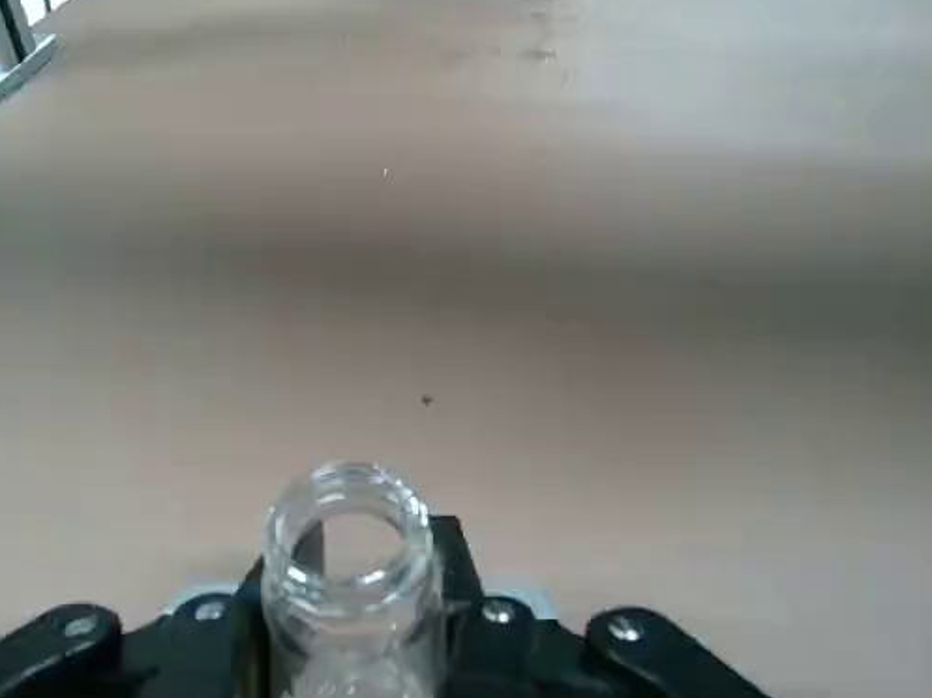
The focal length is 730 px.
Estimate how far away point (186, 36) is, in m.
0.48
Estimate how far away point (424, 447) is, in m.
0.23
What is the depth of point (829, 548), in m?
0.20
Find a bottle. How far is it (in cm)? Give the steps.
Position in the image: (359, 637)
Edges: (265, 608), (441, 608)
Size in the image = 441 - 265 = 176 px
Physical size ≈ 2.9 cm
Depth = focal length * physical size / size in the image = 730 * 2.9 / 176 = 12.0 cm
